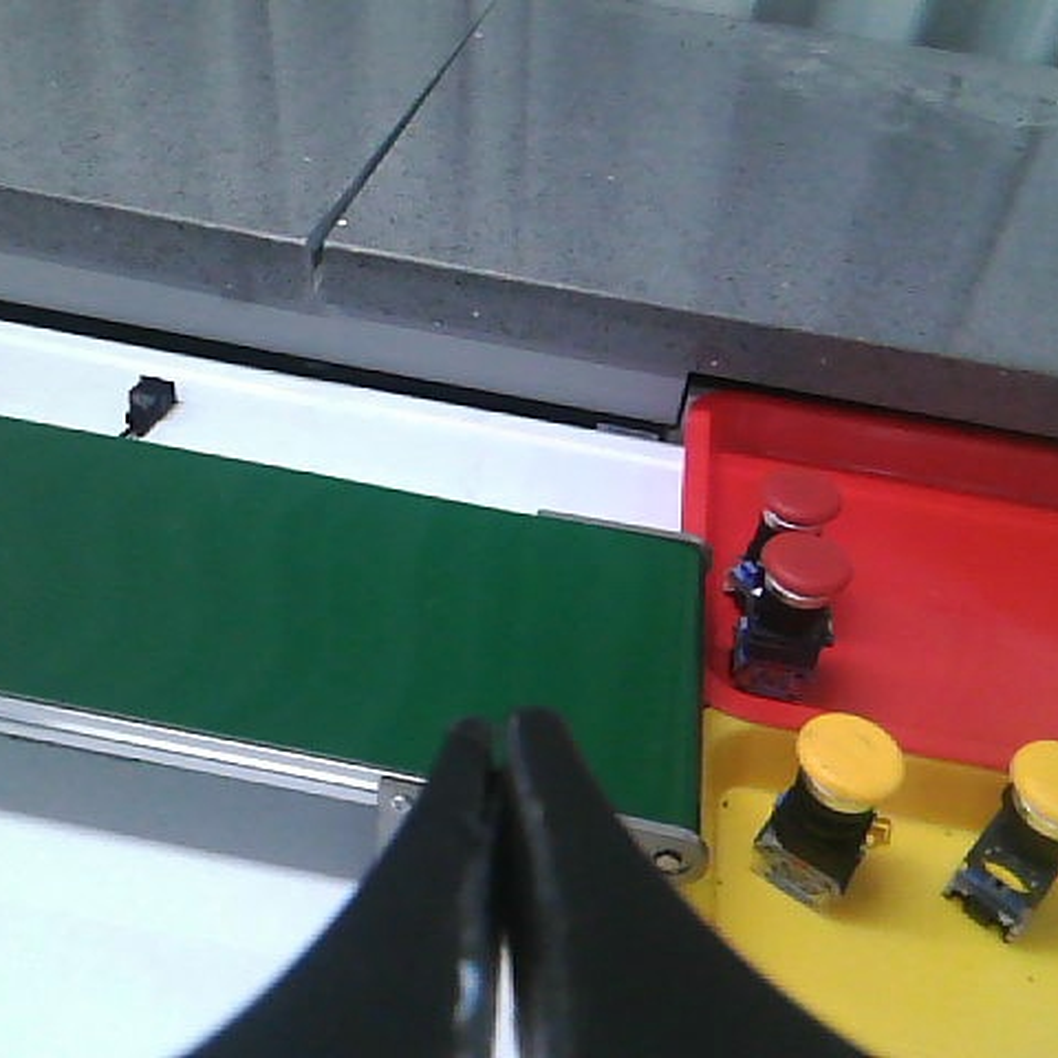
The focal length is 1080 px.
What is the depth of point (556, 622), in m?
0.434
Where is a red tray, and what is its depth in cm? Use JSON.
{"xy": [1023, 605], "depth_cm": 57.1}
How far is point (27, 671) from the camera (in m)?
0.387
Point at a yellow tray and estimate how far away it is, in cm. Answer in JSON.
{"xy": [891, 968], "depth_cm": 40.4}
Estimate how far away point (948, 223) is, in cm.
72.7
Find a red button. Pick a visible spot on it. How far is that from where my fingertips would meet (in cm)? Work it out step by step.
Where the fingertips would meet: at (523, 801), depth ≈ 11.7 cm
Red button: at (807, 567), depth ≈ 46.2 cm
Ahead = object depth − fingertip depth = 46.2 − 11.7 = 34.5 cm
Right of the fingertips ≈ 13.0 cm
Down from the fingertips ≈ -0.5 cm
Distance = √(ahead² + right² + down²) = √(34.5² + 13.0² + (-0.5)²) = 36.9 cm
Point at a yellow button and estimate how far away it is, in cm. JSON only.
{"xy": [847, 754], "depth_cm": 38.5}
